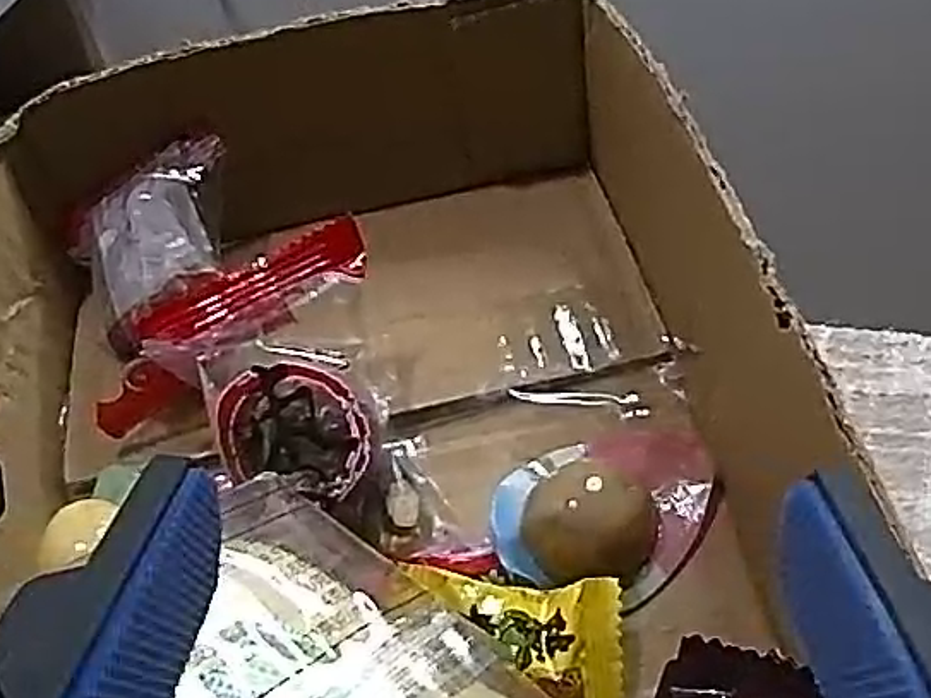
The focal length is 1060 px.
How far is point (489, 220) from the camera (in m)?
0.286
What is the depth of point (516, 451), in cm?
23.0
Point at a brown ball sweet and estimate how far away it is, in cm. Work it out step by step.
Position in the image: (585, 517)
Edges: (518, 527), (656, 516)
Apparent size = √((656 − 518)² + (527 − 516)²) = 138 px
Actual size ≈ 2.8 cm
Depth = focal length × actual size / apparent size = 1060 × 2.8 / 138 = 21.5 cm
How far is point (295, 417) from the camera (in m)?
0.206
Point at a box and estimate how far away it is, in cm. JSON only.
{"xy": [499, 138], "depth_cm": 28.7}
